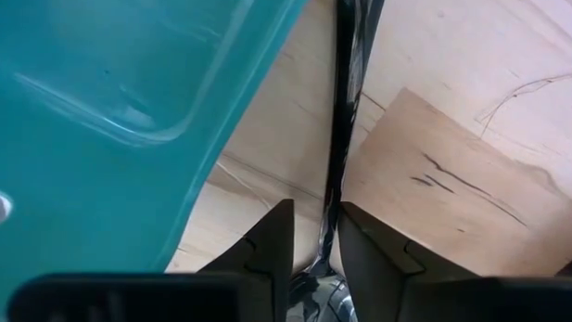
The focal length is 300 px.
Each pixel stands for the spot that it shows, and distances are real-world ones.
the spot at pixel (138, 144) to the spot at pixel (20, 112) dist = 3.7 cm
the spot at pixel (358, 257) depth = 8.2 cm
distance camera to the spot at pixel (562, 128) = 10.3 cm
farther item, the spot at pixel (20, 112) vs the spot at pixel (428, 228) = The spot at pixel (428, 228)
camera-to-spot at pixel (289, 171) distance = 10.9 cm
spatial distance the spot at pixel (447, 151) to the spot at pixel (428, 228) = 3.3 cm
